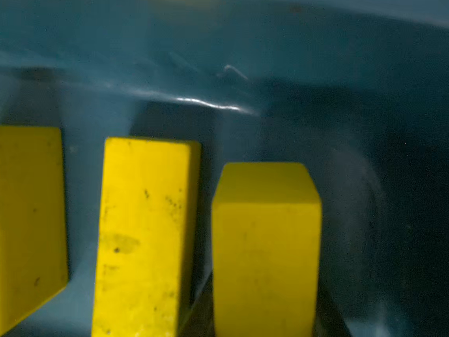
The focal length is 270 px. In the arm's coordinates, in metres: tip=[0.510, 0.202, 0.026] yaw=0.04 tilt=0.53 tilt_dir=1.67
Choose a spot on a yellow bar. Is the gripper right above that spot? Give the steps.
Yellow bar: pixel (264, 259)
Going straight down, the gripper lands at: (265, 280)
Error right in the image ≈ 0.001 m
Error up in the image ≈ 0.019 m
Image right, in the arm's axes = (cos(yaw), sin(yaw)) = (cos(0.04), sin(0.04)) = (0.999, 0.040)
Image up, in the arm's axes = (-sin(yaw), cos(yaw)) = (-0.040, 0.999)
Move = error right · image right + error up · image up = 0.001 · (0.999, 0.040) + 0.019 · (-0.040, 0.999) = (0.000, 0.019) m
Target = tip + move = (0.510, 0.202) + (0.000, 0.019) = (0.510, 0.221) m
Length of the move = √(0.000² + 0.019²) = 0.019 m
Lined up (within 0.02 m)? 0.019 < 0.02, so yes
